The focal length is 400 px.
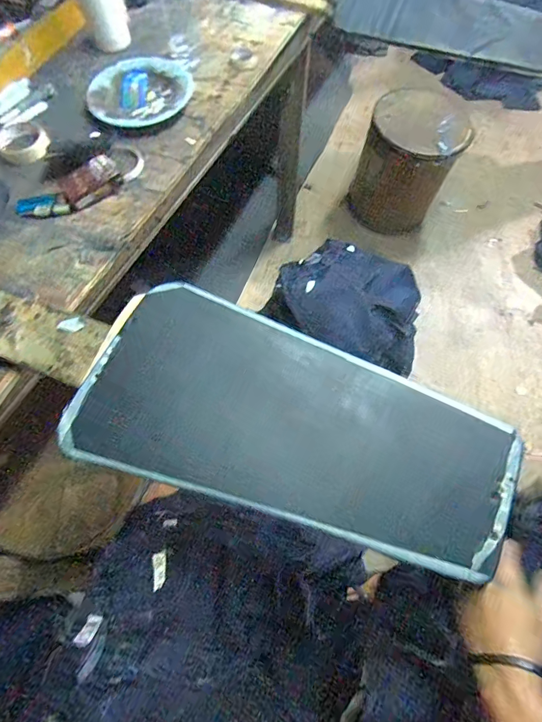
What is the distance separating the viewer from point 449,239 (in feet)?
5.646

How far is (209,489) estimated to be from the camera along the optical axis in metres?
0.433

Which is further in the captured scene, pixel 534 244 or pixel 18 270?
pixel 534 244

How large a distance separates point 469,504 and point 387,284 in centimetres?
88.1

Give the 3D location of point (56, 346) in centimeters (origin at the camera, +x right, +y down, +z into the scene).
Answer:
(-28.6, -1.9, 52.8)

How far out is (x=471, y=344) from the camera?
5.161 ft

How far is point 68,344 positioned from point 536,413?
158.0 cm

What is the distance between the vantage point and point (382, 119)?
4.615 ft

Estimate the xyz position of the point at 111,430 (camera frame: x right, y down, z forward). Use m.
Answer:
(-0.186, 0.081, 0.462)

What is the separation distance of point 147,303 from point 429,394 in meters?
0.382

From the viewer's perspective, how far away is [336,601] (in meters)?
0.710

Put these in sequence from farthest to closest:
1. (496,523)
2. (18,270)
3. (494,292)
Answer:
(494,292) > (18,270) > (496,523)

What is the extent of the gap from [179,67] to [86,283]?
0.499 m

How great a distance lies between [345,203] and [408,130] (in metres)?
0.341

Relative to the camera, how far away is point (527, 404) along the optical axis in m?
1.481

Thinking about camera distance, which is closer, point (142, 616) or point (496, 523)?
point (496, 523)

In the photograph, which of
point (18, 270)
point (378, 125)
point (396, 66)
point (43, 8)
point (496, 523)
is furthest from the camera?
point (396, 66)

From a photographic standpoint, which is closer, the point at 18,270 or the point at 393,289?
the point at 18,270

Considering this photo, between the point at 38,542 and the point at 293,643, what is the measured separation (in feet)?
1.676

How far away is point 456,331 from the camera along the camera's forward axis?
5.230 feet

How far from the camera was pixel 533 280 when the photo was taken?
168.2cm

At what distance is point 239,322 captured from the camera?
52.8 cm

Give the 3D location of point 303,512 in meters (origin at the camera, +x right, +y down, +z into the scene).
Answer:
(0.035, 0.163, 0.427)
